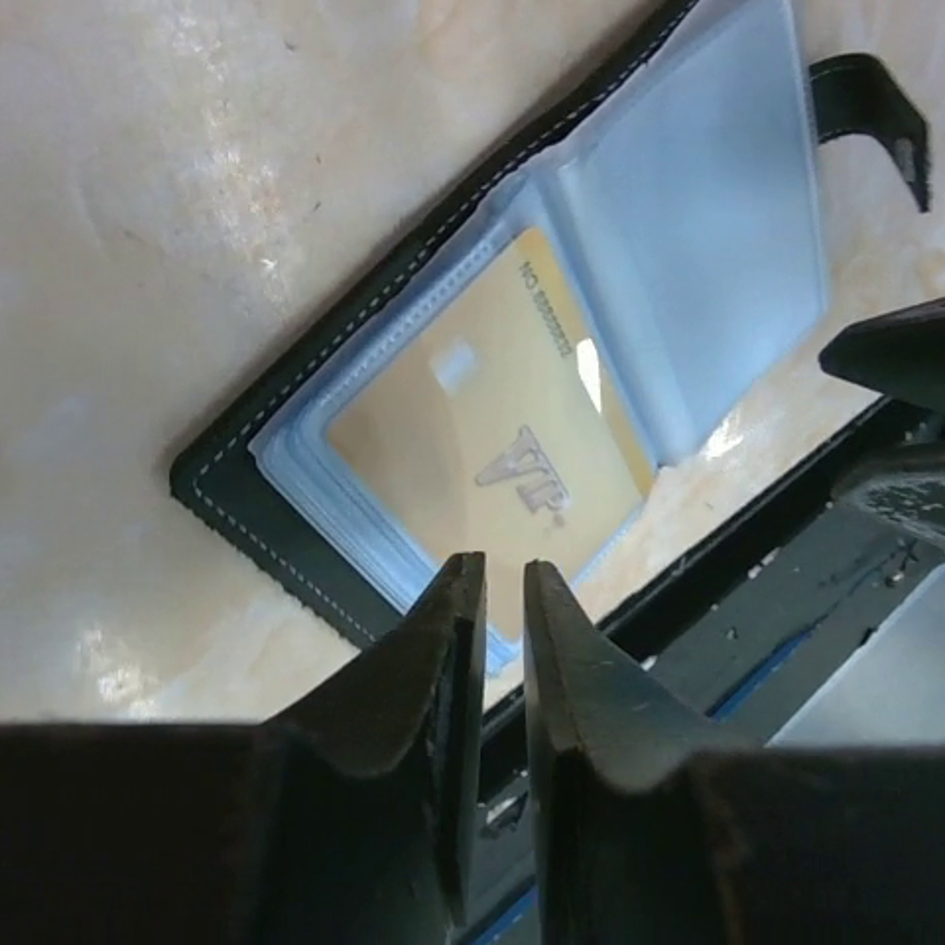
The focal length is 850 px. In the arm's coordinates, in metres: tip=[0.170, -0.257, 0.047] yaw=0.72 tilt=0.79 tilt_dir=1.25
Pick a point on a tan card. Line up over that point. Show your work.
Tan card: pixel (487, 441)
Spot straight below the gripper: (417, 527)
Gap right in the picture ≈ 0.016 m
Gap up in the picture ≈ 0.014 m
Picture right, in the arm's axes = (cos(yaw), sin(yaw)) = (cos(0.72), sin(0.72)) = (0.752, 0.659)
Picture up, in the arm's axes = (-sin(yaw), cos(yaw)) = (-0.659, 0.752)
Move = gap right × picture right + gap up × picture up = 0.016 × (0.752, 0.659) + 0.014 × (-0.659, 0.752) = (0.003, 0.021) m
Target = tip + move = (0.170, -0.257) + (0.003, 0.021) = (0.173, -0.236) m
Length of the move = √(0.003² + 0.021²) = 0.021 m
Lined up before the move (within 0.02 m)? 0.021 ≥ 0.02, so no
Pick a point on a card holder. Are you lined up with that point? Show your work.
Card holder: pixel (615, 201)
Spot straight below the gripper: (417, 527)
Gap right in the picture ≈ 0.047 m
Gap up in the picture ≈ 0.056 m
Picture right, in the arm's axes = (cos(yaw), sin(yaw)) = (cos(0.72), sin(0.72)) = (0.752, 0.659)
Picture up, in the arm's axes = (-sin(yaw), cos(yaw)) = (-0.659, 0.752)
Move = gap right × picture right + gap up × picture up = 0.047 × (0.752, 0.659) + 0.056 × (-0.659, 0.752) = (-0.002, 0.073) m
Target = tip + move = (0.170, -0.257) + (-0.002, 0.073) = (0.168, -0.184) m
Length of the move = √((-0.002)² + 0.073²) = 0.073 m
Lined up (within 0.02 m)? 0.073 ≥ 0.02, so no
